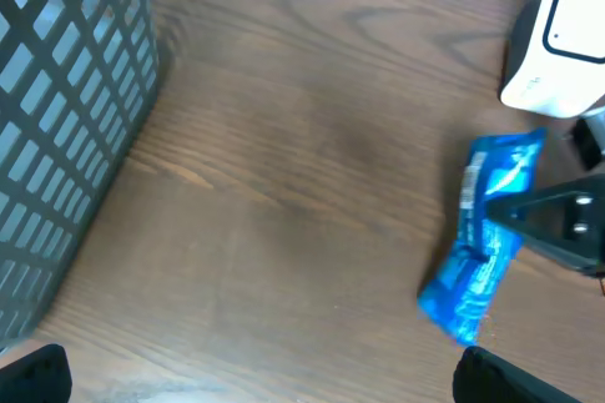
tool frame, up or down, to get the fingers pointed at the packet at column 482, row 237 Down.
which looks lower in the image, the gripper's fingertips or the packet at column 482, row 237 The gripper's fingertips.
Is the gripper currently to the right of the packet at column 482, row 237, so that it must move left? No.
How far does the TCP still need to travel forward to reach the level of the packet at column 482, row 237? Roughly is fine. 23 centimeters.
